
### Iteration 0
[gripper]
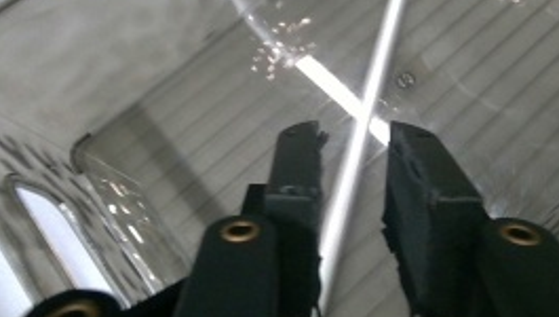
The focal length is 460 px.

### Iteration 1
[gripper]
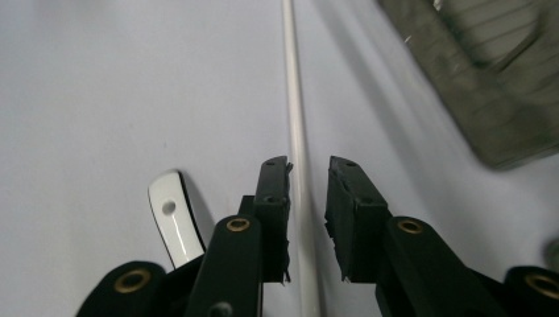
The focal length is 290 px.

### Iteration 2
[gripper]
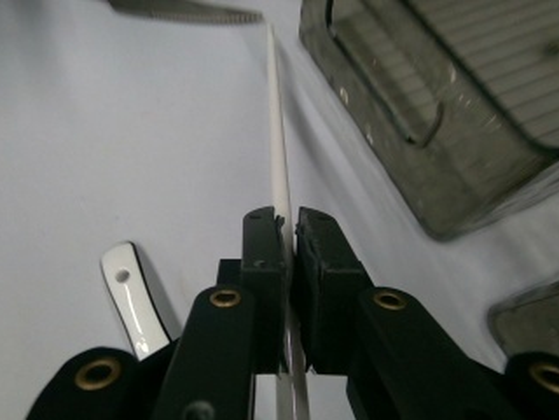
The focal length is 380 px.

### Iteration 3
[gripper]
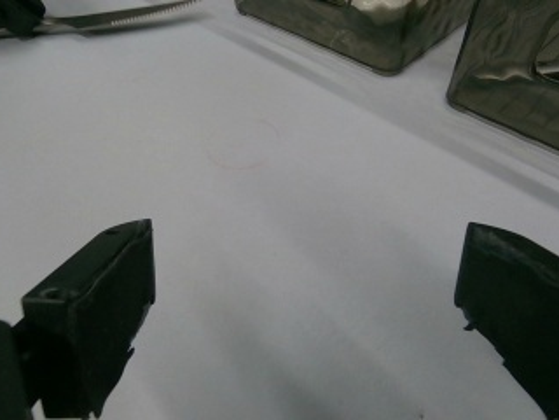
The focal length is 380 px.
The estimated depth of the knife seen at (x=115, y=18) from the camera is 0.302 m.
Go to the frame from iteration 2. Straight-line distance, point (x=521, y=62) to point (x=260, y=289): 0.230 m.
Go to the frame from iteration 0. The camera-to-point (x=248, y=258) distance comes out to 0.065 m.
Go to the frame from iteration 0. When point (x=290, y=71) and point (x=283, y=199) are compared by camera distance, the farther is point (x=290, y=71).
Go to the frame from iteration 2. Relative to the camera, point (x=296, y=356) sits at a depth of 0.084 m.
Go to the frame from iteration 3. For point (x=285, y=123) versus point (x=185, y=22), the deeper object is point (x=185, y=22).
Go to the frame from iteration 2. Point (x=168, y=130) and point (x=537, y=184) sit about 0.165 m from each other.
